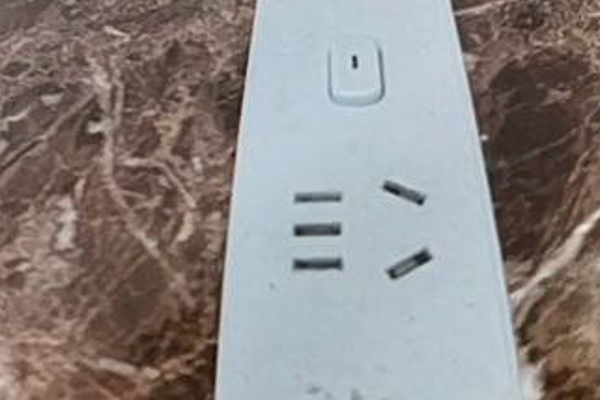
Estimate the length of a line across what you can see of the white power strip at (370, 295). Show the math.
Actual size ≈ 4.3 cm
Endpoints: (223, 295), (505, 295)
Apparent size = 505 - 223 = 282 px
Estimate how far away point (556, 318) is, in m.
0.121
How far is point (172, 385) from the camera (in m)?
0.117
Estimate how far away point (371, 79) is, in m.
0.123
